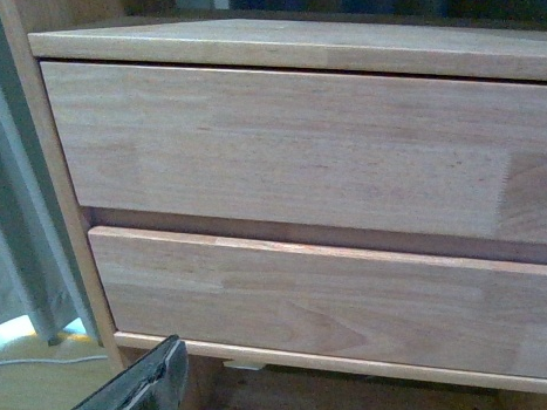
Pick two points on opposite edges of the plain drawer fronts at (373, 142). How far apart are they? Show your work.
Real span ≈ 12.5 cm
Edge pixels: (369, 230), (377, 78)
Apparent span = √((377 − 369)² + (230 − 78)²) = 152 px
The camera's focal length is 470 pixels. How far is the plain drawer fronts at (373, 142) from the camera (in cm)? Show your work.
Distance = focal length × real span / apparent span = 470 × 12.5 / 152 = 38.7 cm
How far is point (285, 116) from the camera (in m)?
0.361
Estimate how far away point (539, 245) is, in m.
0.402
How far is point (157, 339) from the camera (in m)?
0.510
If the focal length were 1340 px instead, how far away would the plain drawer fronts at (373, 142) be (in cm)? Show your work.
Distance = focal length × real span / apparent span = 1340 × 12.5 / 152 = 110.2 cm
